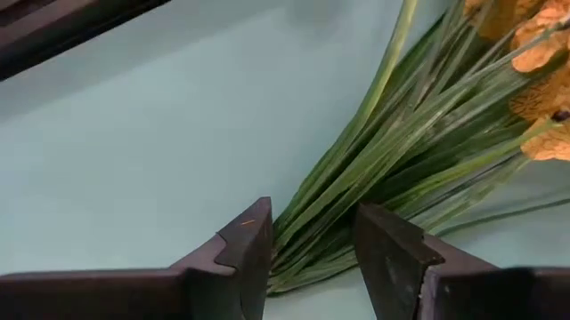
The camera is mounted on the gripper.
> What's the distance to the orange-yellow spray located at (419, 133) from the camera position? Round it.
10 cm.
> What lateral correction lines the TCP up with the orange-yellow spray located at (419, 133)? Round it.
Right by 3 cm.
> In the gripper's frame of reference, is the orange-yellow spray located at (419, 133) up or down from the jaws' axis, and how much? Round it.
Up by 3 cm.
